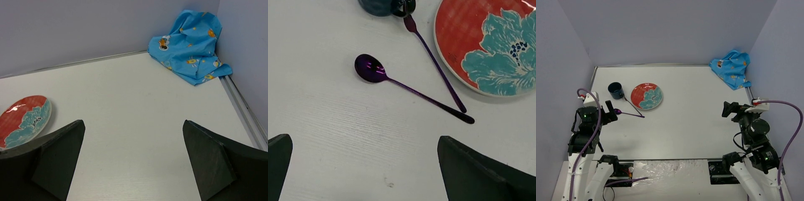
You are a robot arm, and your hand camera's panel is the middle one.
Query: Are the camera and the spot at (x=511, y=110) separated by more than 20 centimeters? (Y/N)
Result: Y
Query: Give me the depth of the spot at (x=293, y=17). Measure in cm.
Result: 39 centimeters
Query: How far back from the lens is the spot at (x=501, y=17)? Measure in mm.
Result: 448 millimeters
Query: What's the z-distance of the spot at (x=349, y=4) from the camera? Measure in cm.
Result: 42 centimeters
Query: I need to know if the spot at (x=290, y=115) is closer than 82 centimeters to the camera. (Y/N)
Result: Y
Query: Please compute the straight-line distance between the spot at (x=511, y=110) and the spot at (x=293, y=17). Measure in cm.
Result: 39 centimeters
